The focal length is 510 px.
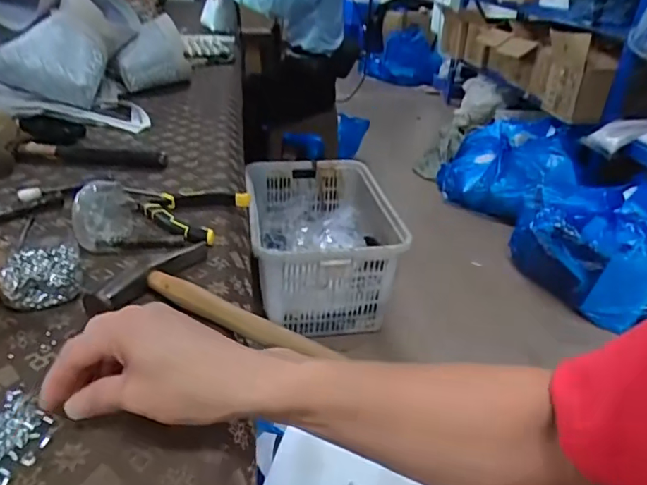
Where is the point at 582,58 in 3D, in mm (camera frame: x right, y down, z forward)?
(1182, -842, 2313)

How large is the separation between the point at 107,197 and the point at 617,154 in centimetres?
216.9

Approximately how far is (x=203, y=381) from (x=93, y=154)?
22.18 inches

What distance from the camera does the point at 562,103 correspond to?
2.38 metres

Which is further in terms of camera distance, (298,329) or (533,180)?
(533,180)

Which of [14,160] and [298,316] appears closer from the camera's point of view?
[14,160]

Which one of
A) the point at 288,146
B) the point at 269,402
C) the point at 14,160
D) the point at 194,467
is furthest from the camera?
the point at 288,146

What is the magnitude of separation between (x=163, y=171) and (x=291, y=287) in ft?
2.37

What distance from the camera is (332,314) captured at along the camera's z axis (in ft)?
4.95

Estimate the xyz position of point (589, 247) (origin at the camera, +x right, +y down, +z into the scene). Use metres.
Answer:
(0.875, 0.017, 1.667)

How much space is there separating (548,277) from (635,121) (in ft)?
2.93

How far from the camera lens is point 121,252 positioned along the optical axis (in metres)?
0.55

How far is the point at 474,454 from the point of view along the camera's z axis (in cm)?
32.1

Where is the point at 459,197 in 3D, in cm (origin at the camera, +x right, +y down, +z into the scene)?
(62.6, -20.9, 233.1)

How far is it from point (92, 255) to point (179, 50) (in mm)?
702

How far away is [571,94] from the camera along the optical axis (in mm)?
2331

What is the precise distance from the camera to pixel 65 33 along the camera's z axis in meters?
0.94

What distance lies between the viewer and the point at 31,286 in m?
0.45

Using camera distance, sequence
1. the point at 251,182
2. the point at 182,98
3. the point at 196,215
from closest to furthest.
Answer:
the point at 196,215 → the point at 182,98 → the point at 251,182

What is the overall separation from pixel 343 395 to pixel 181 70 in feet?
3.22

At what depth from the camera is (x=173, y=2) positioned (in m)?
2.52

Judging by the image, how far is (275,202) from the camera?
1.83m

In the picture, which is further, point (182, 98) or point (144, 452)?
point (182, 98)
